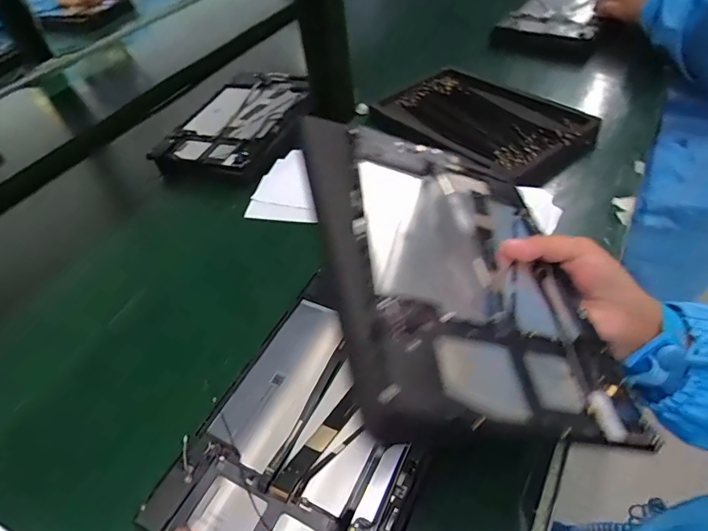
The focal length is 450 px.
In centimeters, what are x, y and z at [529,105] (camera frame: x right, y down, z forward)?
(22.1, -20.1, 57.2)

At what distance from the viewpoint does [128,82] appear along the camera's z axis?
1.316m

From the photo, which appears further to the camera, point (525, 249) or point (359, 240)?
point (525, 249)

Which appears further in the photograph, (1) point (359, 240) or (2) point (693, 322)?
(2) point (693, 322)

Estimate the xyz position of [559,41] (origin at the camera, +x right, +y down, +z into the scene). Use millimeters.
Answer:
(315, -343, 697)

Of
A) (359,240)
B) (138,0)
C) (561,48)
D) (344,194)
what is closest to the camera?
(359,240)

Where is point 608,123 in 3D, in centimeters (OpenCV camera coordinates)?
(29.6, -16.5, 52.8)

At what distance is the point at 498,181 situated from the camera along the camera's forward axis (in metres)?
0.376

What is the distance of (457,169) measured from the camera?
0.360m

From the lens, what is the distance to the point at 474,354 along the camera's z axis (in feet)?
0.732

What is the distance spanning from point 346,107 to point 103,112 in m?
1.113

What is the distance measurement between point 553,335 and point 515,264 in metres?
0.059

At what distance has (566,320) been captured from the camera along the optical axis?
10.72 inches

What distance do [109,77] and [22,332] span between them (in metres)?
0.821

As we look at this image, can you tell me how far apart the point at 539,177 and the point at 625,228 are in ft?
0.358

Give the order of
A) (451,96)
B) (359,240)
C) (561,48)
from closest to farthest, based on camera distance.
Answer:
(359,240), (451,96), (561,48)

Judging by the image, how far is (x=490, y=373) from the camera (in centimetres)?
21.8

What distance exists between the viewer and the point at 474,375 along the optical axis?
0.212 meters

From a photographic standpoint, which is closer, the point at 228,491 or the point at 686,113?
the point at 228,491

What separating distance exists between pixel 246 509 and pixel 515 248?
24.1cm

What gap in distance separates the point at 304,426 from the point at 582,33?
27.69 inches

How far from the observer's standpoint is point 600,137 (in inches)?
20.14

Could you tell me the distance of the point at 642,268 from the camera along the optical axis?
819mm
